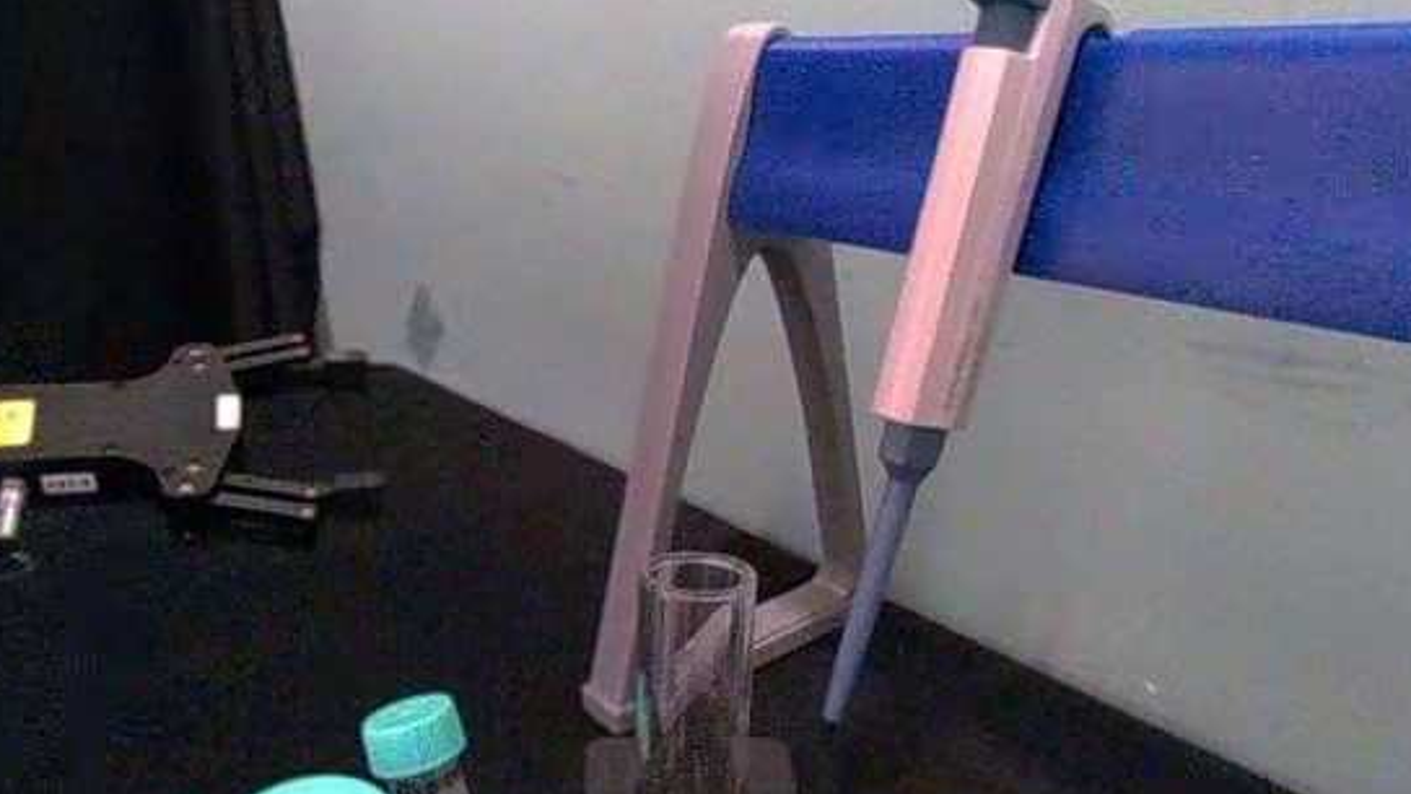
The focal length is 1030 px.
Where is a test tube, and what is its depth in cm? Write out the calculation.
Pixel: (693, 707)
Edge pixels: (642, 763), (738, 766)
Size in pixels = sqrt((738 - 642)^2 + (766 - 763)^2) = 96 px
Actual size: about 1.3 cm
Depth = focal length * actual size / size in pixels = 1030 * 1.3 / 96 = 13.9 cm
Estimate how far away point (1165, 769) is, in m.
0.39
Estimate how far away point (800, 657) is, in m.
0.47
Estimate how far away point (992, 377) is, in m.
0.45
